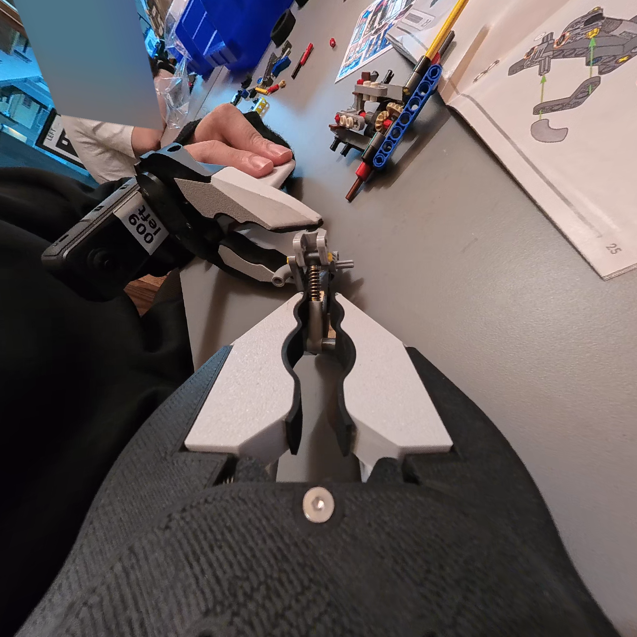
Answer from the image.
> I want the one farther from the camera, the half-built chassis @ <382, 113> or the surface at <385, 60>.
the surface at <385, 60>
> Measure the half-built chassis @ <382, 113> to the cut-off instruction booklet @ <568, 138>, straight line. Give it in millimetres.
107 millimetres
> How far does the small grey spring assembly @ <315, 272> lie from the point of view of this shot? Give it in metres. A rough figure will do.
0.13 metres
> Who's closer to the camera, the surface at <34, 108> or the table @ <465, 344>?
the table @ <465, 344>
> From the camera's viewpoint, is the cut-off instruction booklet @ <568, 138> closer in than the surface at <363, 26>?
yes
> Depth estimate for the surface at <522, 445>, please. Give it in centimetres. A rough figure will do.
9 centimetres
